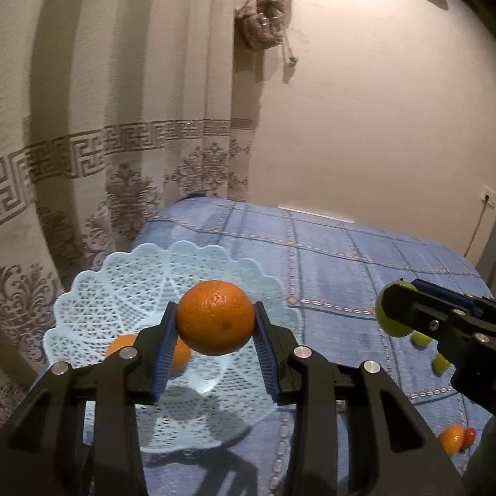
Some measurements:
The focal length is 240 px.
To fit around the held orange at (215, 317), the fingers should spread 3.6 cm.
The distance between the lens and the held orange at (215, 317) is 9.9 cm.
